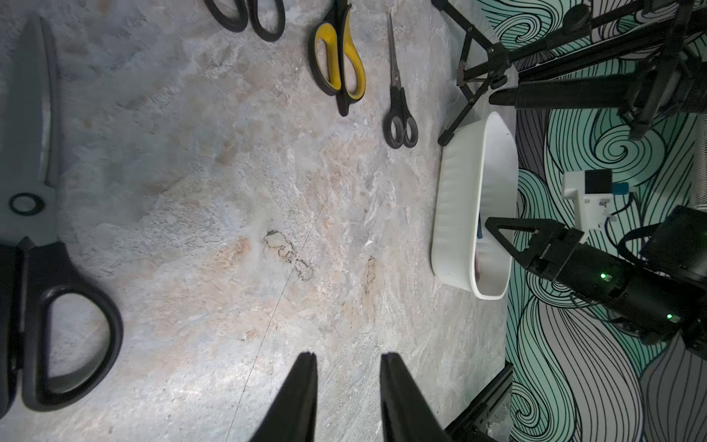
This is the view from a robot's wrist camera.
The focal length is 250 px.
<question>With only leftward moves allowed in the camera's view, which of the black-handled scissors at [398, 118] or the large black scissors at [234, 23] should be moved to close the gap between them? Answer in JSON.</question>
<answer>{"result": "the black-handled scissors"}</answer>
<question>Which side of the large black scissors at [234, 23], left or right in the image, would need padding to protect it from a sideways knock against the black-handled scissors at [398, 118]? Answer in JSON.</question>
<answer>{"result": "right"}</answer>
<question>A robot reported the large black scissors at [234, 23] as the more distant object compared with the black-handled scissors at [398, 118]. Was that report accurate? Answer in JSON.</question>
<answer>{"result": "no"}</answer>
